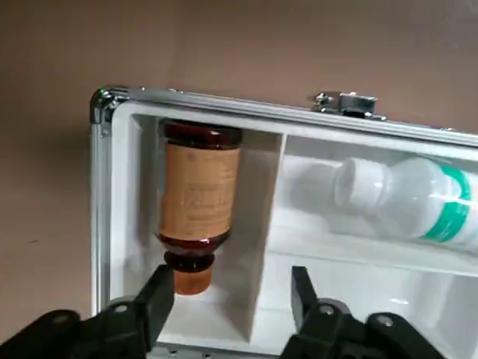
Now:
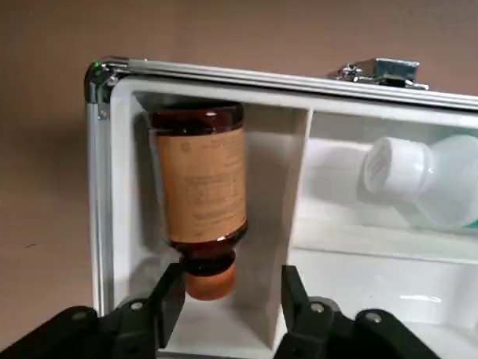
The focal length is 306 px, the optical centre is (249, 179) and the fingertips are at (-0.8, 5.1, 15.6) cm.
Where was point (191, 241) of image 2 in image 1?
[182, 238]
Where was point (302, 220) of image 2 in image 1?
[277, 227]
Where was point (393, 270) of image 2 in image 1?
[362, 275]
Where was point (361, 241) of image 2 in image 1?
[330, 247]
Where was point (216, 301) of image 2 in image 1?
[197, 295]
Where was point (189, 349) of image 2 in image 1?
[174, 339]
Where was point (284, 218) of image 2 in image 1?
[263, 224]
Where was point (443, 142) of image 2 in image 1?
[400, 164]
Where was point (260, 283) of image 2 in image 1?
[239, 281]
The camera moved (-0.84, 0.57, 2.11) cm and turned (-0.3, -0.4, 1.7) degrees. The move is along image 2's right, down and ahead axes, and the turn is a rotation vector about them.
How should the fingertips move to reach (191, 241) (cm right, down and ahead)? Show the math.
Same point in image 1: (182, 238)
Lens distortion: small
Without the rotation = (182, 238) rotated by (0.3, 0.4, -1.7) degrees = (186, 238)
Disparity in x = 186 − 191 = -5 px, too small to triangulate
Depth by eye ≈ 13.2 cm
Right of the camera = (x − centre x) × depth ÷ focal length = (191 − 249) × 13.2 ÷ 306 = -2.5 cm
Down from the camera = (y − centre y) × depth ÷ focal length = (241 − 179) × 13.2 ÷ 306 = 2.7 cm
Offset = (right, down, depth) − fingertips = (-2.5, 2.7, 13.2) − (-0.8, 5.1, 15.6) = (-1.7, -2.4, -2.4) cm
Between the fingers? no
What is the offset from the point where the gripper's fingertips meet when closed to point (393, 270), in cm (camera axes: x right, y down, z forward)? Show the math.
Same point in image 1: (362, 275)
Lens distortion: small
Without the rotation = (362, 275) rotated by (0.3, 0.4, -1.7) degrees = (367, 270)
Disparity in x = 367 − 393 = -26 px
Pixels from centre = 367 − 249 = 118 px
Depth = (focal length × move right − pixels from centre × move ahead) ÷ disparity = (306 × (-0.84) − 118 × 2.11) ÷ (-26) = (-257.04 − 248.98) ÷ (-26) = -506.02 ÷ (-26) = 19.5 cm
Right of the camera = (x − centre x) × depth ÷ focal length = (393 − 249) × 19.5 ÷ 306 = 9.2 cm
Down from the camera = (y − centre y) × depth ÷ focal length = (270 − 179) × 19.5 ÷ 306 = 5.8 cm
Offset = (right, down, depth) − fingertips = (9.2, 5.8, 19.5) − (-0.8, 5.1, 15.6) = (10.0, 0.7, 3.9) cm
Between the fingers? no
